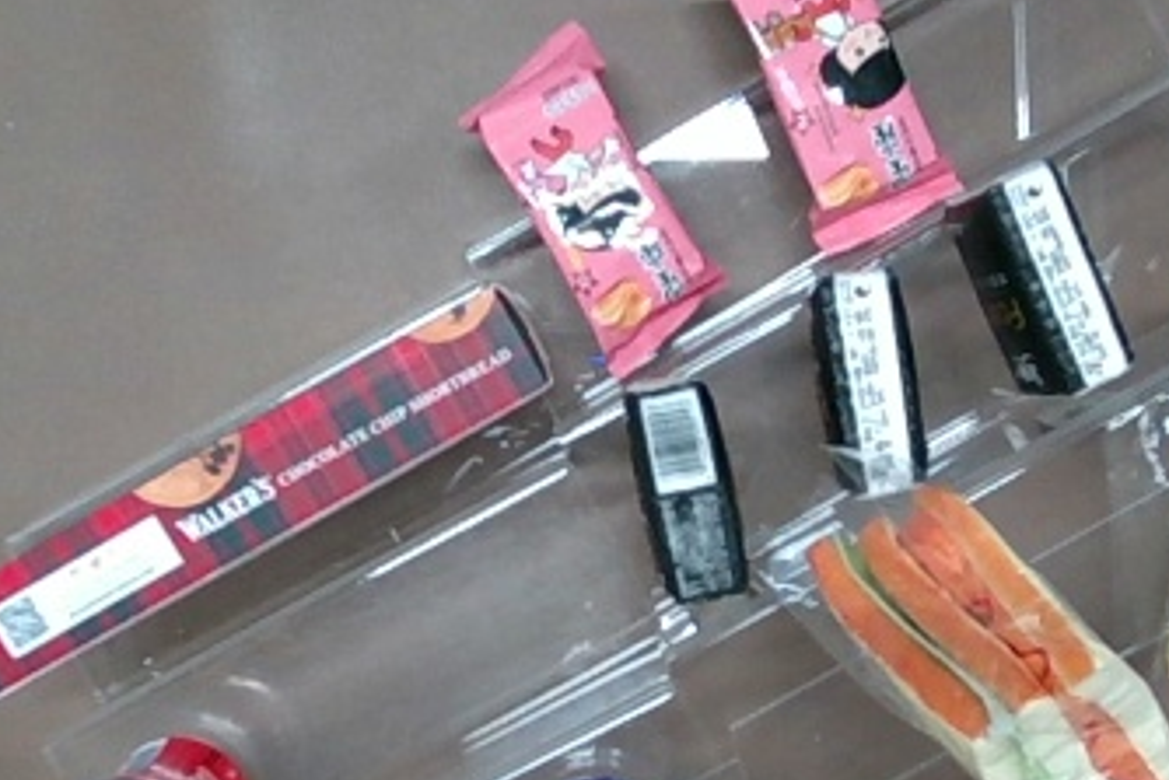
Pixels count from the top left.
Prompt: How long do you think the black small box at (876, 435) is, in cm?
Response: 7.2 cm

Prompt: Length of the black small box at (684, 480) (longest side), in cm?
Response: 6.9 cm

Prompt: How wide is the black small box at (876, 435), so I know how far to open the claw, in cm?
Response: 2.9 cm

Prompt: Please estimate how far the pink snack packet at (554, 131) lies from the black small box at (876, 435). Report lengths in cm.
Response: 17.3 cm

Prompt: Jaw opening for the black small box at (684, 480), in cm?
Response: 2.9 cm

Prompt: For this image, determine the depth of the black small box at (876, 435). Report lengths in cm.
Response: 44.1 cm

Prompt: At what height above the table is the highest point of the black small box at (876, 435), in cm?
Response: 14.3 cm

